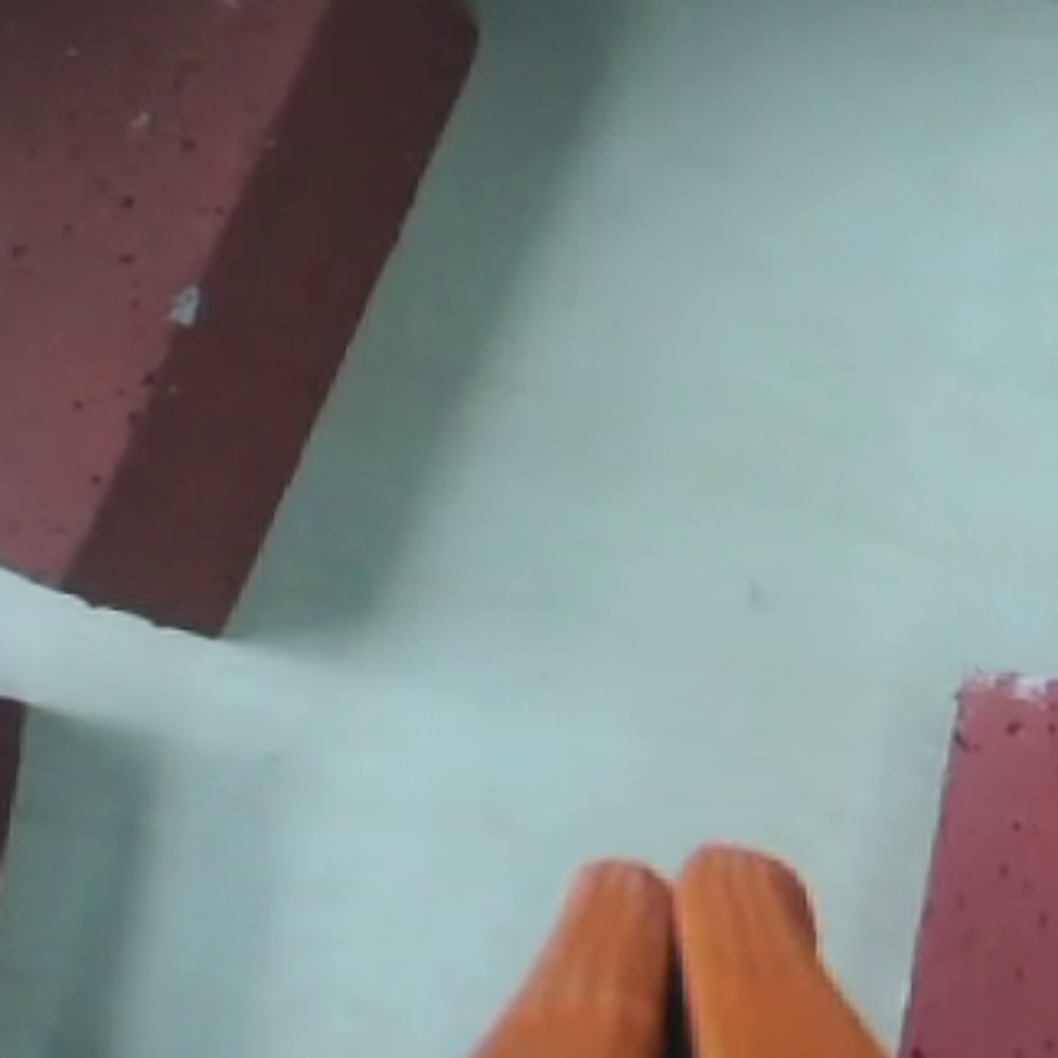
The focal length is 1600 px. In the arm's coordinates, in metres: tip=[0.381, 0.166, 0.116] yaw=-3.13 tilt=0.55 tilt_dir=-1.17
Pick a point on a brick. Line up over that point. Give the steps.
Brick: pixel (44, 184)
Where the gripper would land: (861, 884)
Offset right in the picture: about -0.119 m
Offset up in the picture: about 0.103 m
Picture right, in the arm's axes = (cos(yaw), sin(yaw)) = (cos(-3.13), sin(-3.13)) = (-1.000, -0.012)
Picture up, in the arm's axes = (-sin(yaw), cos(yaw)) = (0.012, -1.000)
Move = offset right * picture right + offset up * picture up = -0.119 * (-1.000, -0.012) + 0.103 * (0.012, -1.000) = (0.120, -0.102) m
Goal = tip + move = (0.381, 0.166) + (0.120, -0.102) = (0.501, 0.064) m
Length of the move = sqrt(0.120^2 + (-0.102)^2) = 0.157 m
Lined up already (within 0.02 m)? 0.157 >= 0.02, so no
